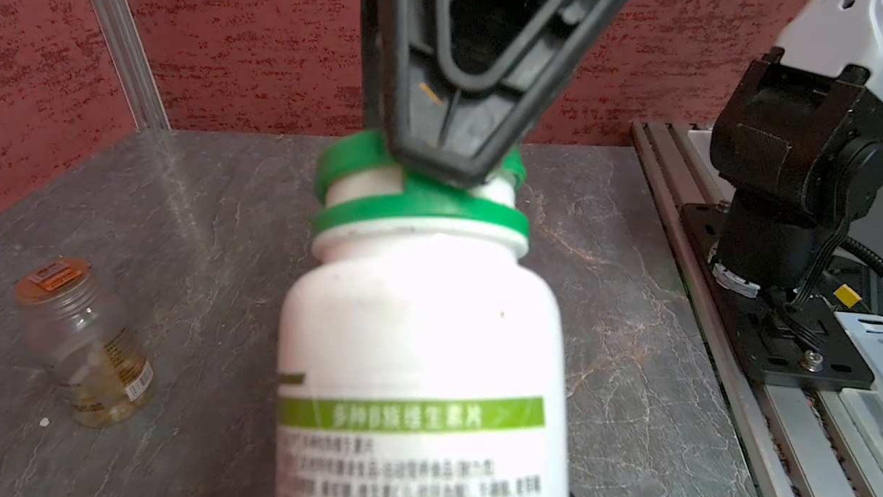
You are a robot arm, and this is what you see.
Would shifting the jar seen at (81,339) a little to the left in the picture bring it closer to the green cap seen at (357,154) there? no
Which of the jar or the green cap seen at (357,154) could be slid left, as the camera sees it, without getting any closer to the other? the jar
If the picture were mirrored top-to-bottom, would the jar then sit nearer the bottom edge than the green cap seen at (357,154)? no
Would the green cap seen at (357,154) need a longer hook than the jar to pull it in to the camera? no
